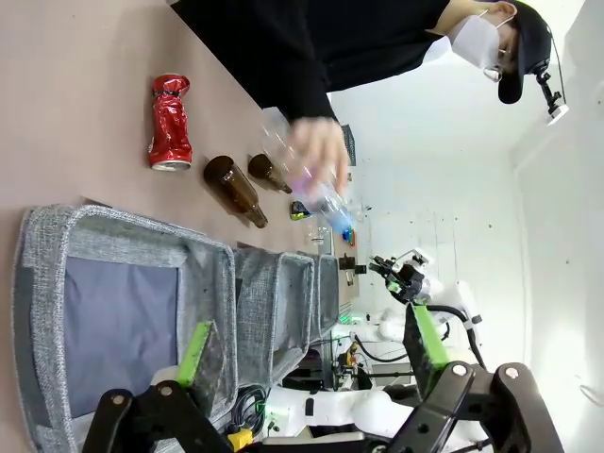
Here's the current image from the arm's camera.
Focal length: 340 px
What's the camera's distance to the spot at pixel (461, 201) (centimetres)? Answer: 343.1 centimetres.
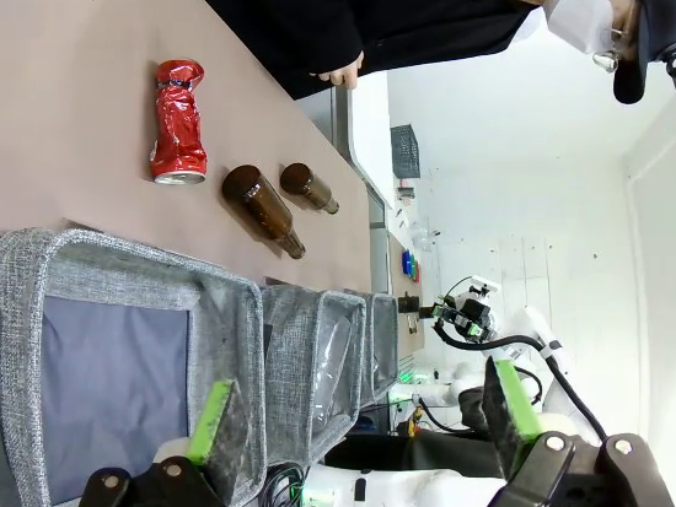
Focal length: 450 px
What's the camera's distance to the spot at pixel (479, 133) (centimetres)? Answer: 321.1 centimetres.
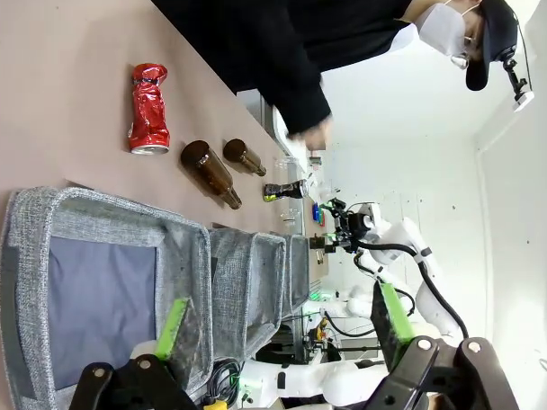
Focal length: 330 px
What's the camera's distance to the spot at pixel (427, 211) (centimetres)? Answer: 338.7 centimetres.
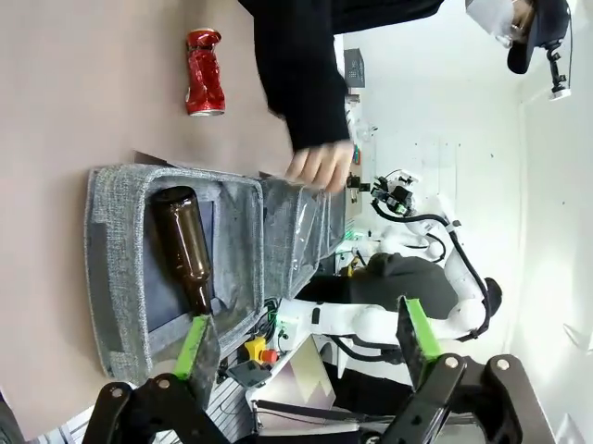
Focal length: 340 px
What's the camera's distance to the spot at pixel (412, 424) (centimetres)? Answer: 7.3 centimetres.
